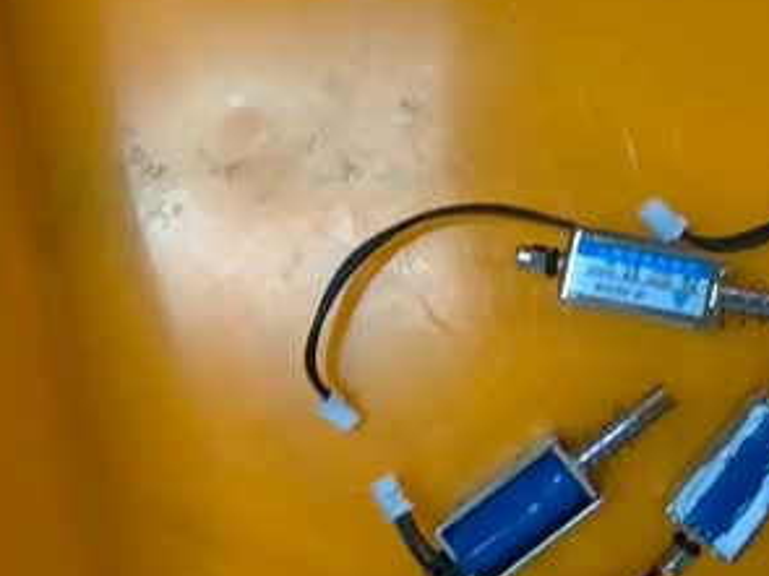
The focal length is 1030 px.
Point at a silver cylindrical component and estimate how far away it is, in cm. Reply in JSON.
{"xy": [629, 426], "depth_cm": 19.8}
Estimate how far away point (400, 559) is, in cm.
21.0
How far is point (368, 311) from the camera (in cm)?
21.1
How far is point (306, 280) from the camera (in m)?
0.213
